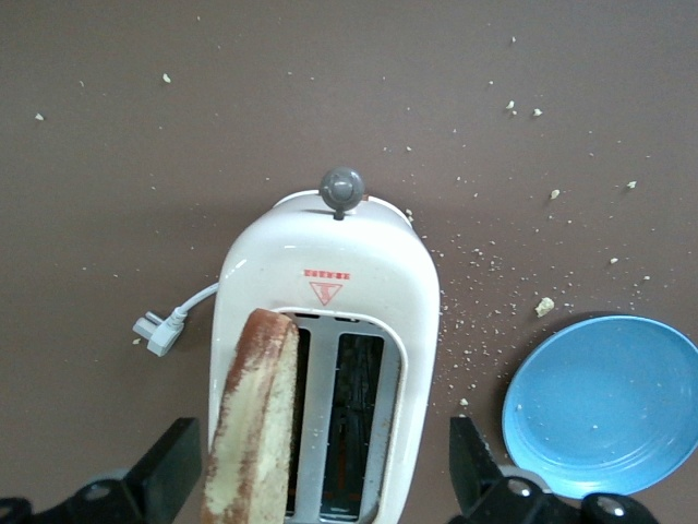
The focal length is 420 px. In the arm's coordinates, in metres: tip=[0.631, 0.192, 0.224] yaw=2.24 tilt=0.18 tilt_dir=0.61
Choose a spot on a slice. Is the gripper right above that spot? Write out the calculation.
Slice: at (245, 488)
Spot straight below the gripper: (335, 342)
Gap right in the image ≈ -0.028 m
Gap up in the image ≈ -0.011 m
Image right, in the arm's axes = (cos(yaw), sin(yaw)) = (cos(2.24), sin(2.24)) = (-0.620, 0.784)
Image up, in the arm's axes = (-sin(yaw), cos(yaw)) = (-0.784, -0.620)
Move = gap right * image right + gap up * image up = -0.028 * (-0.620, 0.784) + (-0.011) * (-0.784, -0.620) = (0.026, -0.015) m
Goal = tip + move = (0.631, 0.192) + (0.026, -0.015) = (0.657, 0.177) m
Length of the move = sqrt(0.026^2 + (-0.015)^2) = 0.030 m
Lined up (within 0.02 m)? 0.030 >= 0.02, so no
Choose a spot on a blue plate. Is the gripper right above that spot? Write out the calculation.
Blue plate: at (600, 417)
Spot straight below the gripper: (335, 342)
Gap right in the image ≈ 0.253 m
Gap up in the image ≈ -0.159 m
Image right, in the arm's axes = (cos(yaw), sin(yaw)) = (cos(2.24), sin(2.24)) = (-0.620, 0.784)
Image up, in the arm's axes = (-sin(yaw), cos(yaw)) = (-0.784, -0.620)
Move = gap right * image right + gap up * image up = 0.253 * (-0.620, 0.784) + (-0.159) * (-0.784, -0.620) = (-0.032, 0.297) m
Goal = tip + move = (0.631, 0.192) + (-0.032, 0.297) = (0.599, 0.489) m
Length of the move = sqrt((-0.032)^2 + 0.297^2) = 0.299 m
Lined up (within 0.02 m)? 0.299 >= 0.02, so no
